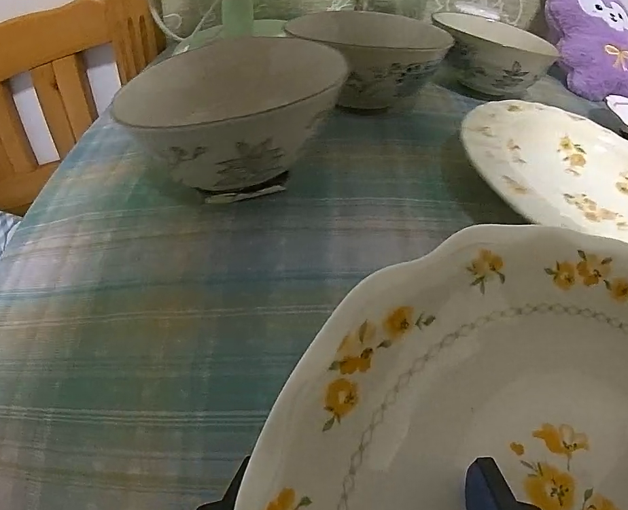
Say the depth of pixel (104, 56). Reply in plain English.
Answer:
Pixel (104, 56) sits 0.547 m from the camera.
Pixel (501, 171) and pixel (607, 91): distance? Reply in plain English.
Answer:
The direct distance between pixel (501, 171) and pixel (607, 91) works out to 0.374 m.
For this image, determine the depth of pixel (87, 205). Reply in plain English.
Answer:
The camera sees pixel (87, 205) at a depth of 0.252 m.
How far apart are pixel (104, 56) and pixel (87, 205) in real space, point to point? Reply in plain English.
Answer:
Taking depth into account, pixel (104, 56) and pixel (87, 205) are 0.449 m apart.
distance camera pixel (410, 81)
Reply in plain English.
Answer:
The depth of pixel (410, 81) is 0.281 m.
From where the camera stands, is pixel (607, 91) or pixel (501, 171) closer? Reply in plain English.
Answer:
Of pixel (607, 91) and pixel (501, 171), the camera is closer to pixel (501, 171).
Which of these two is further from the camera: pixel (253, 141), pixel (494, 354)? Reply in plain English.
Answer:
Of pixel (253, 141) and pixel (494, 354), the one with the larger depth is pixel (253, 141).
